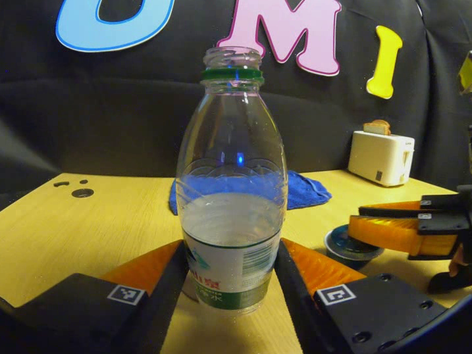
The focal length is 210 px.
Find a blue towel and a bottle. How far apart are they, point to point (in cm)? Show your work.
Blue towel: at (309, 195), depth ≈ 44.3 cm
Bottle: at (230, 165), depth ≈ 9.5 cm
Offset in the image plane ≈ 20.9 cm
Depth offset = 44.3 − 9.5 = 34.8 cm
Straight-line distance = √(offset in the image plane² + depth offset²) = √(20.9² + 34.8²) = 40.6 cm
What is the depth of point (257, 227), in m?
0.10
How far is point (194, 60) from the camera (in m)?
0.43
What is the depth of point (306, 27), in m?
0.45
